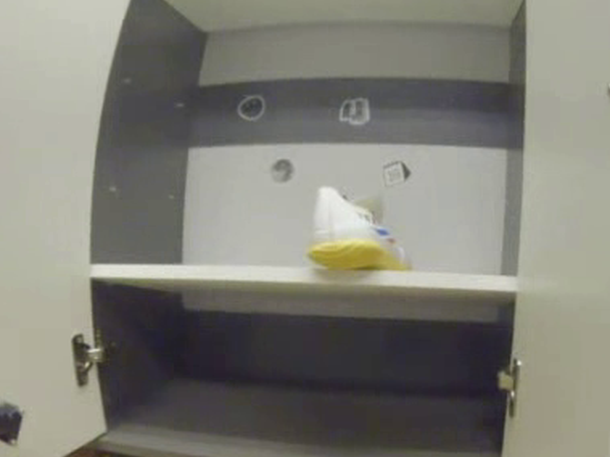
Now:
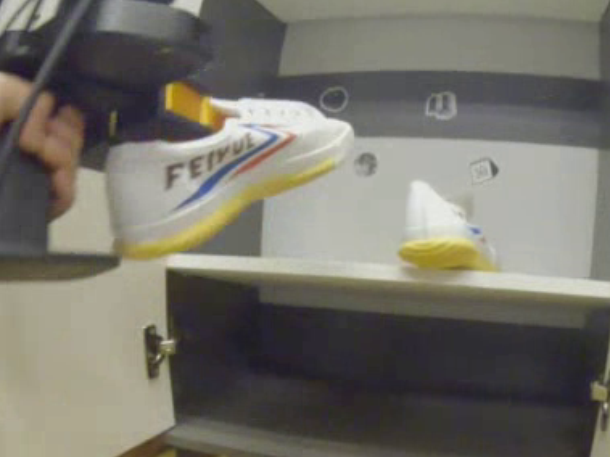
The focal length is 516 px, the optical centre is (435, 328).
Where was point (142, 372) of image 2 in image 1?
[73, 380]
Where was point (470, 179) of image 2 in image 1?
[383, 182]
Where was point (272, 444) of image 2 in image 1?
[202, 446]
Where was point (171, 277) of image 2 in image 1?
[95, 287]
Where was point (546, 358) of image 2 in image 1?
[458, 351]
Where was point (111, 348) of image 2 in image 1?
[45, 357]
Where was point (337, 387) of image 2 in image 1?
[260, 388]
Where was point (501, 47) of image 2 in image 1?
[413, 53]
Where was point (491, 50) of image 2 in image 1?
[404, 57]
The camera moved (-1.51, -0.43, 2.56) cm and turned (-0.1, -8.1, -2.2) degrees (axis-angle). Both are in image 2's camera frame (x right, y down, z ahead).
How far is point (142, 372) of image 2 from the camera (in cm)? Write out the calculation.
Match in image 1: (73, 380)
Lens distortion: too large to triangulate
Depth by eye ≈ 47.7 cm
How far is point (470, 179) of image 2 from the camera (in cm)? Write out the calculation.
Match in image 1: (383, 182)
Lens distortion: too large to triangulate
Depth by eye ≈ 69.1 cm
